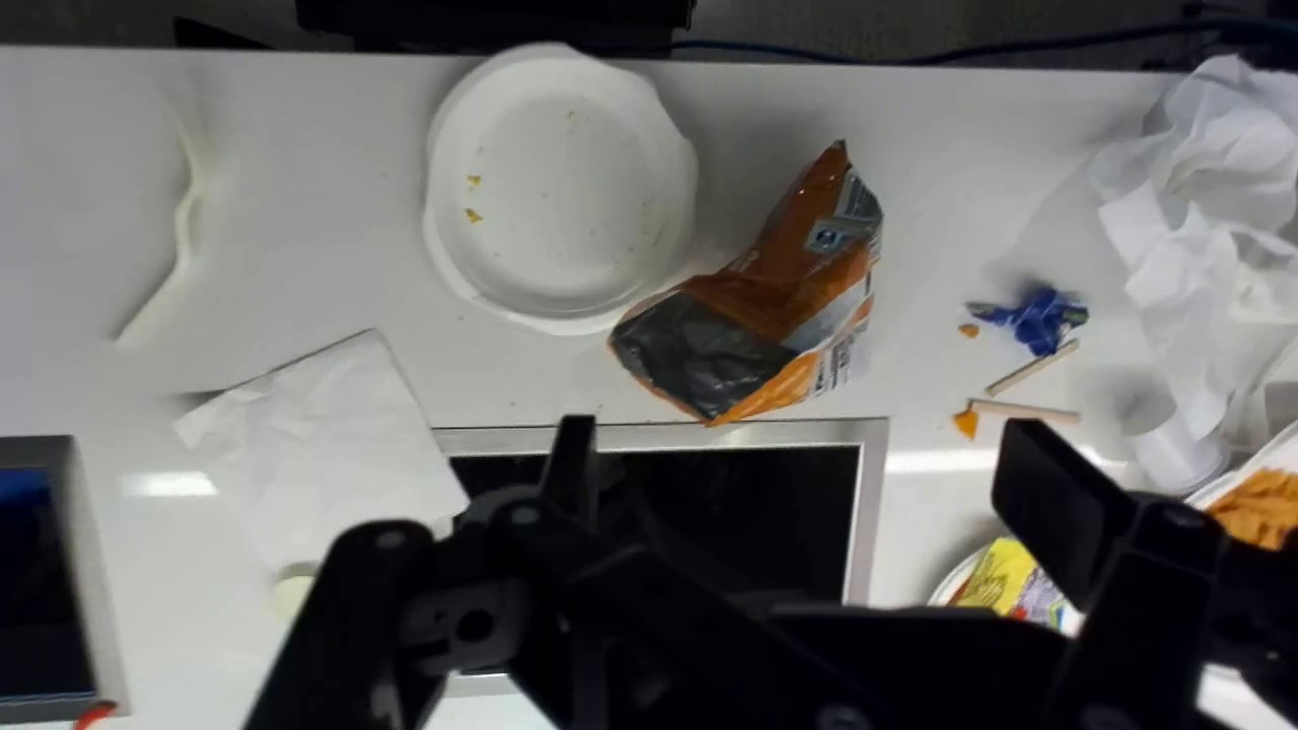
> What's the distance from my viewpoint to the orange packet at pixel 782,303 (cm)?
~30.8 cm.
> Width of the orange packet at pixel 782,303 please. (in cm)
~13.5 cm.
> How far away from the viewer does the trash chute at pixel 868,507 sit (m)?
~0.481 m.
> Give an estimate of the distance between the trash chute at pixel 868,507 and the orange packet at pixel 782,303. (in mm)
~226 mm.
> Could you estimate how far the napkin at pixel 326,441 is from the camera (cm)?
~42.7 cm.
